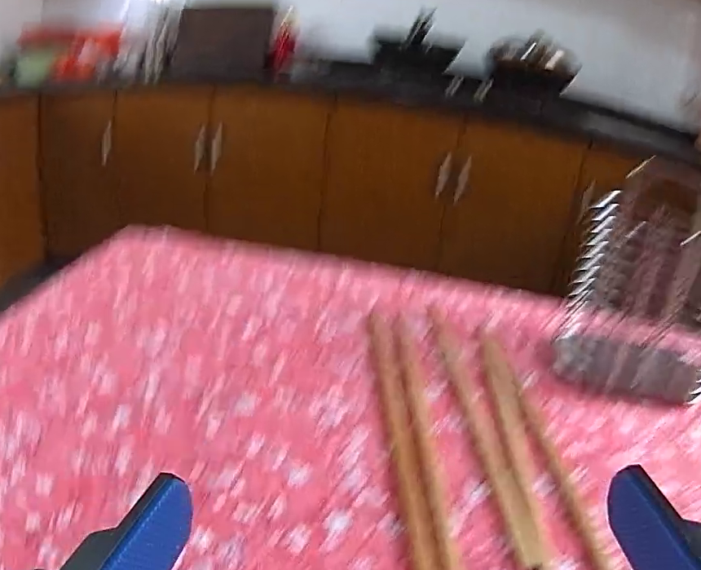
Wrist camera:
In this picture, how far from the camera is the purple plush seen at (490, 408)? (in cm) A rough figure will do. Purple plush not found.
What depth does the camera see the red table seen at (77, 453) at? (in cm) A rough figure will do. 24
Which of these two is further from the camera: the chopsticks seen at (500, 479), point (368, 327)? point (368, 327)
